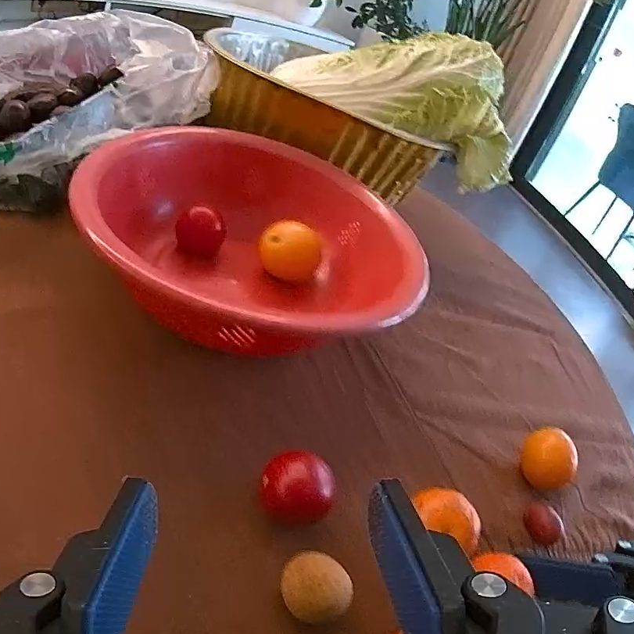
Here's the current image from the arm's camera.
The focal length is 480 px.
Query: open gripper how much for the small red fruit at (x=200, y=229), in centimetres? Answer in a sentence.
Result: Edge to edge, the small red fruit at (x=200, y=229) spans 3.2 cm.
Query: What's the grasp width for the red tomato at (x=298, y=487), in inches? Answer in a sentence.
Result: The span of the red tomato at (x=298, y=487) from edge to edge is 1.2 in.
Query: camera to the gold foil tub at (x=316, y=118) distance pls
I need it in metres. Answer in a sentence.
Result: From the viewpoint of this photo, the gold foil tub at (x=316, y=118) is 0.305 m away.
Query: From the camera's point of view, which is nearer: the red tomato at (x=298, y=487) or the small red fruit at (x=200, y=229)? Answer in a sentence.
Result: In the depth comparison of the red tomato at (x=298, y=487) and the small red fruit at (x=200, y=229), the closer one is the red tomato.
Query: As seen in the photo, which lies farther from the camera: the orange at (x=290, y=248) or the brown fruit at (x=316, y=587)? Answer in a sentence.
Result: When the orange at (x=290, y=248) and the brown fruit at (x=316, y=587) are compared by camera distance, the farther is the orange.
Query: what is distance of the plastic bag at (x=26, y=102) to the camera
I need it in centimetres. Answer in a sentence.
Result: The plastic bag at (x=26, y=102) sits 31.5 cm from the camera.
